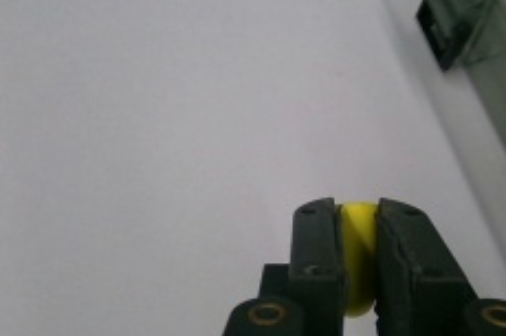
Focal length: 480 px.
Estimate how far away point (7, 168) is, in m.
0.186
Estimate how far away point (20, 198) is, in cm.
18.2
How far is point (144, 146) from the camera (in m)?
0.187
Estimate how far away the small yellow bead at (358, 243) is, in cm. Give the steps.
Actual size ≈ 2.1 cm
Edges: (358, 203), (358, 315)
Apparent size = 315 - 203 = 112 px
Distance = focal length · actual size / apparent size = 480 · 2.1 / 112 = 9.0 cm
